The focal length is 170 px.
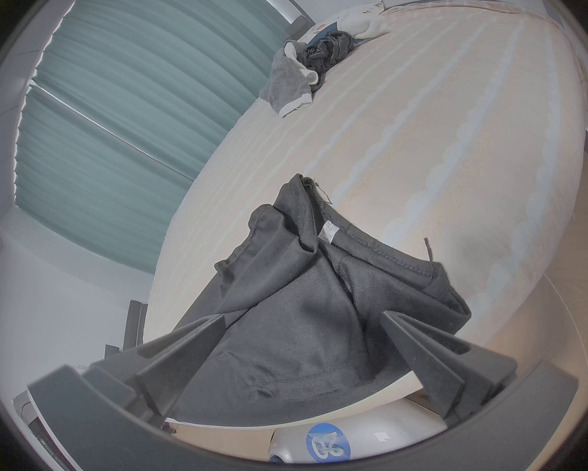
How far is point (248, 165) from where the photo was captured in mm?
407

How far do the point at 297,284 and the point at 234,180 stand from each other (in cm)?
38.2

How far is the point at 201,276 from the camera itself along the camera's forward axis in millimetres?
342

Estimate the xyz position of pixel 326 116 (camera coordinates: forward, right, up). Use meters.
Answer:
(0.257, 0.057, 0.208)

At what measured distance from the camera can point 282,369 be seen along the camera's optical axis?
12.1cm

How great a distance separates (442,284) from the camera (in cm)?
7.8

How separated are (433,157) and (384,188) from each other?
5.4 cm

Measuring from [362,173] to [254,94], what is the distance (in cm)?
163.6

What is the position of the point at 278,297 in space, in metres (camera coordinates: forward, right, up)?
(0.152, -0.014, -0.057)

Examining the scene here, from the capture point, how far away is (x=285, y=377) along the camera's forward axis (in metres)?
0.116

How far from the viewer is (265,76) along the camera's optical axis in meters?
1.143

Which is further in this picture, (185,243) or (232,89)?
(232,89)

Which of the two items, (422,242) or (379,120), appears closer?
(422,242)

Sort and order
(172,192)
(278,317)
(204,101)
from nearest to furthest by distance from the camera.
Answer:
(278,317) → (204,101) → (172,192)

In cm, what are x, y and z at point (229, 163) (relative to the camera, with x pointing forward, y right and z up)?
(56.9, -23.6, 25.7)

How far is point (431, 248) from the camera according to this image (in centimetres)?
9.6

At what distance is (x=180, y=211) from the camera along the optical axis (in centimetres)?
107.4

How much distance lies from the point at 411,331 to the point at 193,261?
486mm

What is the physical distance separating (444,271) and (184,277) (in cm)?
54.1

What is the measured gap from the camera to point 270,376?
0.125m

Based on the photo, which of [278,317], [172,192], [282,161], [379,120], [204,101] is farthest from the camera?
[172,192]

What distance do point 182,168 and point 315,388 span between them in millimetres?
1860

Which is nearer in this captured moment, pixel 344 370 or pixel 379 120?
pixel 344 370
